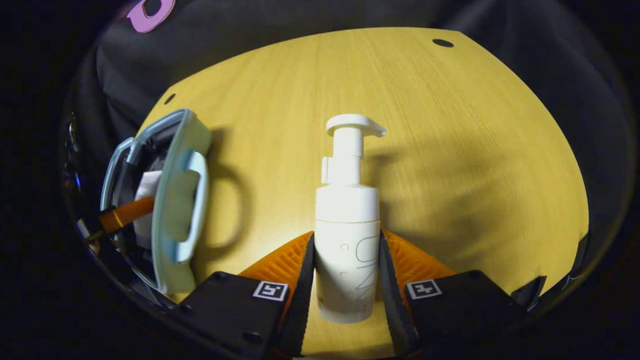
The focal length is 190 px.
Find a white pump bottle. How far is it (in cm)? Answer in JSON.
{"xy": [347, 235], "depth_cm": 10.9}
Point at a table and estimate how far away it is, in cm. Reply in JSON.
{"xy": [455, 139], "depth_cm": 21.6}
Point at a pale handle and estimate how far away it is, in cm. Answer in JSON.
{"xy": [201, 200], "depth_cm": 14.3}
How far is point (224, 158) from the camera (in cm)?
24.1
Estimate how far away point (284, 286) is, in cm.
6.5
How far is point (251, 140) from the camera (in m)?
0.252
